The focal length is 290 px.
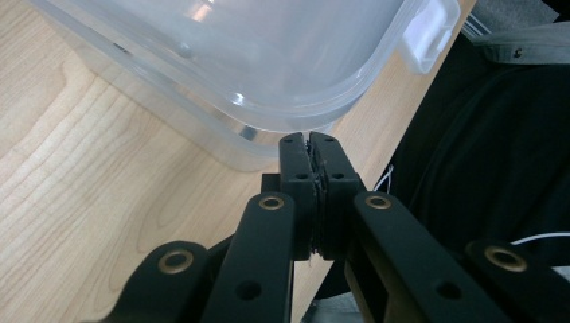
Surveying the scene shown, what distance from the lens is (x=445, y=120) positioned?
314mm

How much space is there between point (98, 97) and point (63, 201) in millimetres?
78

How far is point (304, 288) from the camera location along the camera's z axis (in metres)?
0.227

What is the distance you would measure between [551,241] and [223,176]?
0.253 meters

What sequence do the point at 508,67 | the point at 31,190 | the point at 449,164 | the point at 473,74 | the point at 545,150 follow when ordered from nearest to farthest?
1. the point at 31,190
2. the point at 545,150
3. the point at 449,164
4. the point at 508,67
5. the point at 473,74

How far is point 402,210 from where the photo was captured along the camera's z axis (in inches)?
2.86

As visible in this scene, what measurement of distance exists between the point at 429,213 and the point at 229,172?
0.200m

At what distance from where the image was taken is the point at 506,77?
316 millimetres

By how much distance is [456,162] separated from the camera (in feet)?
0.941

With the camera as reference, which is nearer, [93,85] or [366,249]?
[366,249]

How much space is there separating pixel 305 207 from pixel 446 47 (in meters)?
0.303

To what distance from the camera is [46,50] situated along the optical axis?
212 mm

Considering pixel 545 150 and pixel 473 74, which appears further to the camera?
pixel 473 74

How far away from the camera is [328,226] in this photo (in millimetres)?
87

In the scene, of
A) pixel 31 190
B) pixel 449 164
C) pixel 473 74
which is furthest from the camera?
pixel 473 74

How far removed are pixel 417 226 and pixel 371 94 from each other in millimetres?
226

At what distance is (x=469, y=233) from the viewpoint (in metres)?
0.252

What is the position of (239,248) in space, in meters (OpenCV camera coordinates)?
(-0.009, 0.018, 0.061)

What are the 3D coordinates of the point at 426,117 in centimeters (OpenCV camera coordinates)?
(16.2, -4.9, 32.9)

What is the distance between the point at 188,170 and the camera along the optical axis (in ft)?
0.726

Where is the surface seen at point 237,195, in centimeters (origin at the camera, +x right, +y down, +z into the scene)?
(-3.6, 2.7, 22.7)

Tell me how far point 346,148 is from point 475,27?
4.150 feet

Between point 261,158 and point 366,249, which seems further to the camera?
point 261,158
